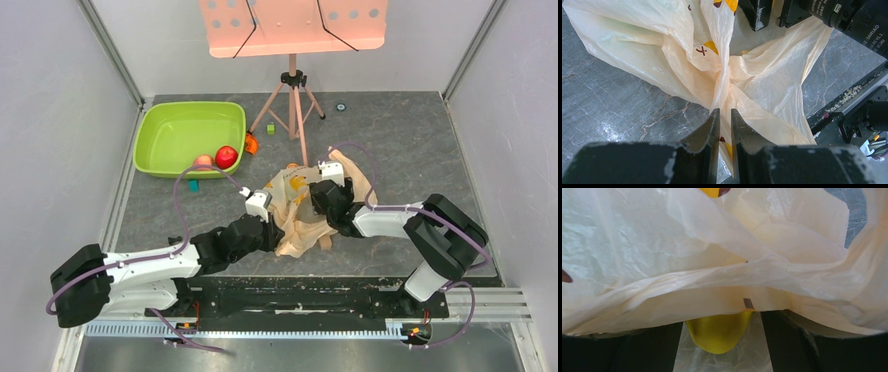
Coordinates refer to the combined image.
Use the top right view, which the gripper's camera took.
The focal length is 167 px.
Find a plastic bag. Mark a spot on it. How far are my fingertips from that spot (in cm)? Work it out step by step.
Where the fingertips would meet: pixel (725, 113), depth: about 14.9 cm
Plastic bag: pixel (658, 50), depth: about 18.9 cm
Ahead = object depth - fingertip depth = 18.9 - 14.9 = 4.0 cm
Right of the fingertips: about -7.7 cm
Down from the fingertips: about -6.7 cm
Total distance = sqrt(ahead^2 + right^2 + down^2) = sqrt(4.0^2 + (-7.7)^2 + (-6.7)^2) = 11.0 cm
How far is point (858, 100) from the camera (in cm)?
36.4
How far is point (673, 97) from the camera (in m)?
0.20
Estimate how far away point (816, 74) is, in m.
0.31
